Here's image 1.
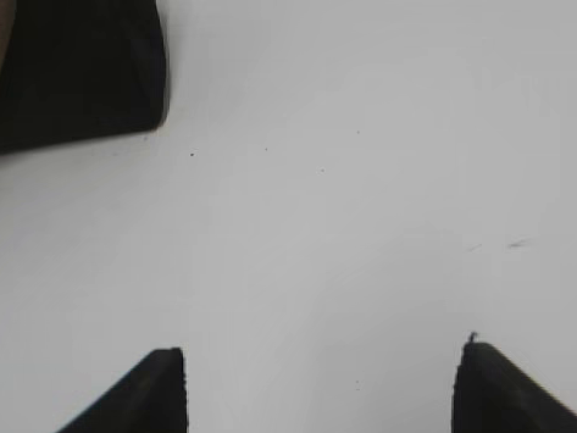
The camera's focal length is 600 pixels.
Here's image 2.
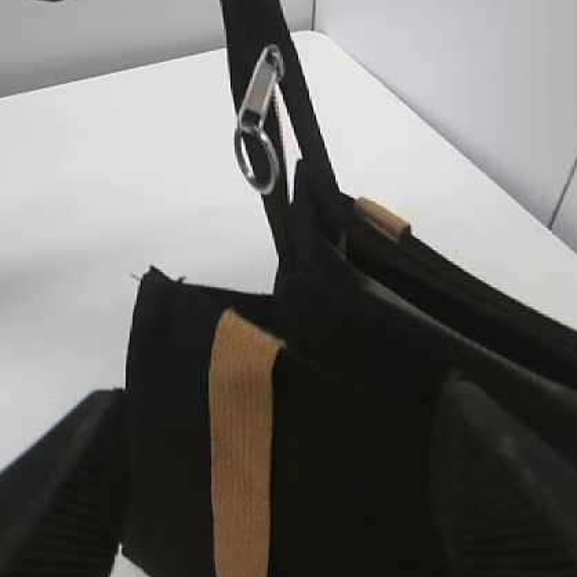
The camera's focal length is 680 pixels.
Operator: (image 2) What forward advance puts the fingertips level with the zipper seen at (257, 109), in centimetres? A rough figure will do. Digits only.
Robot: 14
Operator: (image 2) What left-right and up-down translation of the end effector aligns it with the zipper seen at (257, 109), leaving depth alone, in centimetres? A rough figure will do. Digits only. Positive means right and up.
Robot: -1, +4
